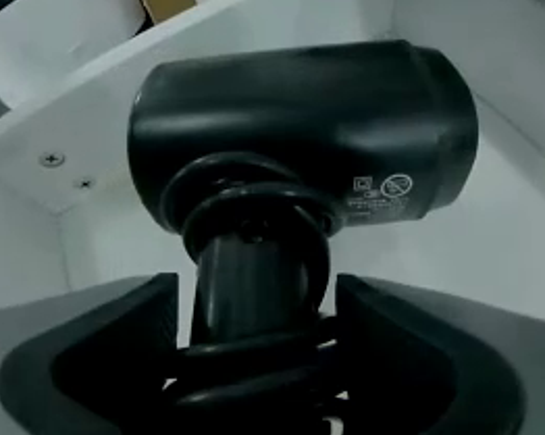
Compare the depth of the spot at (329, 5) and the spot at (365, 136); which is closer to the camera?
A) the spot at (365, 136) B) the spot at (329, 5)
A
Need depth of the spot at (84, 94) from the camera.
A) 2.5 inches B) 5.3 inches C) 3.7 inches D) 7.6 inches
B
Is the spot at (75, 267) nearer the camera than the spot at (32, 282), or is it the reverse?
A) the spot at (75, 267) B) the spot at (32, 282)
B
what depth is the spot at (88, 279) at
A) 3.1 inches B) 6.9 inches
B
Could you check if the spot at (479, 271) is closer to the camera than 3 inches?
A) No B) Yes
A
